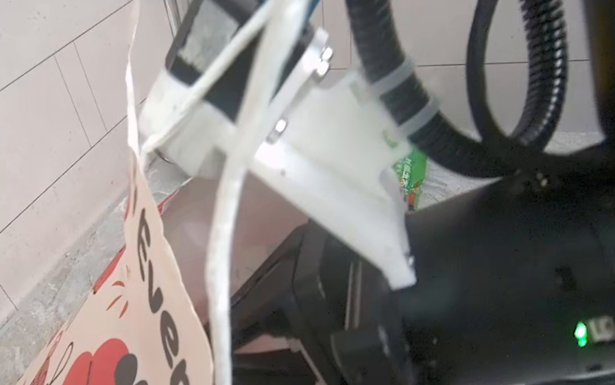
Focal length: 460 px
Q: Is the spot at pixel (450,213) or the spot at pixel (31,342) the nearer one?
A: The spot at pixel (450,213) is closest.
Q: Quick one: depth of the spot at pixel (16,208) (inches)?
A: It's 19.5 in away.
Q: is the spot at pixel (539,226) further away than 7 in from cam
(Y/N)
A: N
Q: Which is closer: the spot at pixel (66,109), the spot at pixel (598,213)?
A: Looks like the spot at pixel (598,213).
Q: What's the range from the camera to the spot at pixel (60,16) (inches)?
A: Around 21.7 in.
